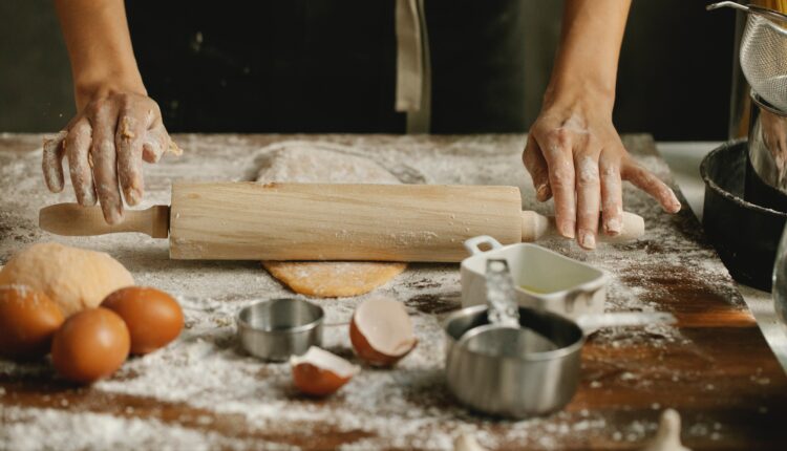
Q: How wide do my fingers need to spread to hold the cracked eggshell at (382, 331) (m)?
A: 0.041 m
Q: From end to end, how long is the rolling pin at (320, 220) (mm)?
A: 457 mm
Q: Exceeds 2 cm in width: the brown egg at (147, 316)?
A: yes
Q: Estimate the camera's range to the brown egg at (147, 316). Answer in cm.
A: 89.4 cm
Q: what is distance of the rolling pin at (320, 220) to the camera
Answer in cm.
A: 104.8 cm
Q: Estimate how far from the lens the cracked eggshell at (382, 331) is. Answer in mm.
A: 915 mm
